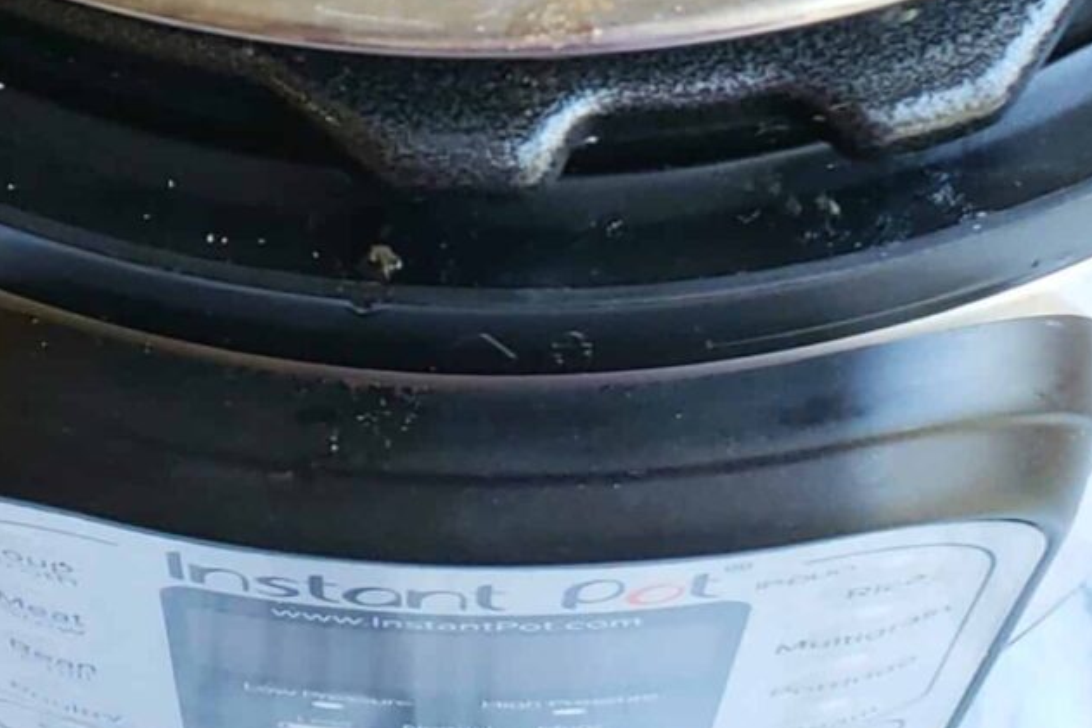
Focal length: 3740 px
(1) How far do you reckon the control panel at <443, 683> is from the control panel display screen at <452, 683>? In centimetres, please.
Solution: around 0.1 centimetres
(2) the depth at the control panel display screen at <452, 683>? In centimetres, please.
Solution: around 44.7 centimetres
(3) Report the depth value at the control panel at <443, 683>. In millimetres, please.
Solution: around 447 millimetres
